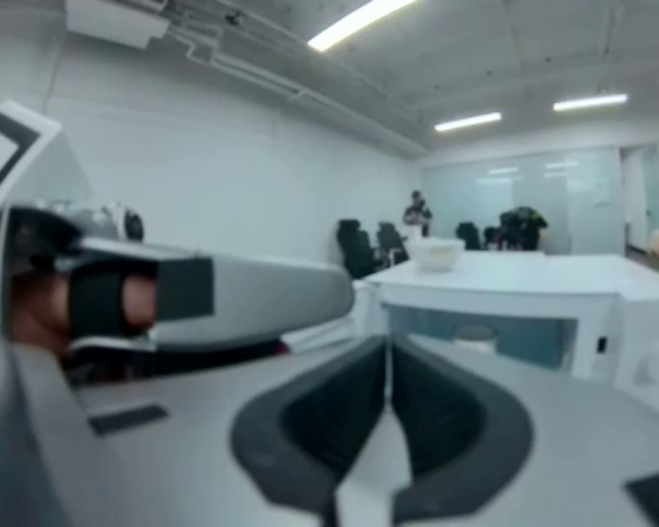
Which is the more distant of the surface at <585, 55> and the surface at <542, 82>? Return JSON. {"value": "surface at <542, 82>"}
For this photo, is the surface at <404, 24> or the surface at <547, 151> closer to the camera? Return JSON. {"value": "surface at <404, 24>"}
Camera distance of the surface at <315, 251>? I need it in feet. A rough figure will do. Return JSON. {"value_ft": 12}
